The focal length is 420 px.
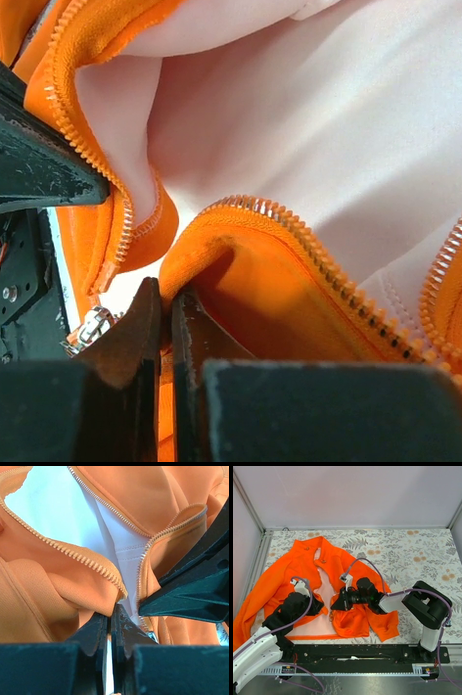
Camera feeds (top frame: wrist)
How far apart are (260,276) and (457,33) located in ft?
0.436

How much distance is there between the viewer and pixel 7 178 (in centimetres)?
13.2

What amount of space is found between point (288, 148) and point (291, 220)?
0.117 meters

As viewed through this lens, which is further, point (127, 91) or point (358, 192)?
point (358, 192)

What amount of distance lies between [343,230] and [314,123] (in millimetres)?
54

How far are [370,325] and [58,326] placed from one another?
0.256 metres

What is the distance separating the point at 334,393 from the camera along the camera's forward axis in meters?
0.034

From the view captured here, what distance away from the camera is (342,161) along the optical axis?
193 mm

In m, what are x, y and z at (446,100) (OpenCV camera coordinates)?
(0.081, -0.050, 0.173)

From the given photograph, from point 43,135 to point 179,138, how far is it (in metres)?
0.138

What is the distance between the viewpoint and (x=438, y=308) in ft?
0.458

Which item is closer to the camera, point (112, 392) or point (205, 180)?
point (112, 392)

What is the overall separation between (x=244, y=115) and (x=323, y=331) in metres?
0.153

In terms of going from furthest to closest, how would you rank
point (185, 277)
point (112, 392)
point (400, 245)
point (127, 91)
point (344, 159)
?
point (344, 159)
point (400, 245)
point (127, 91)
point (185, 277)
point (112, 392)

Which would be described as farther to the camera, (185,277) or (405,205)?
(405,205)

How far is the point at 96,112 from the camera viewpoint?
5.26 inches

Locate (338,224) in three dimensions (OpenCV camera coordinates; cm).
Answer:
(4.5, -0.3, 18.8)

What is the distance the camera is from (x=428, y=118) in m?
0.176

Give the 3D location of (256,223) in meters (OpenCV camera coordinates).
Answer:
(0.006, -0.002, 0.105)

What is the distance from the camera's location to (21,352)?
1.034 feet

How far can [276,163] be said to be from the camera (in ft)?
0.699

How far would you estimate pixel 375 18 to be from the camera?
198mm

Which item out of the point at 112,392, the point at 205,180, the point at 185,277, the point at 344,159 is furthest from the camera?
the point at 205,180
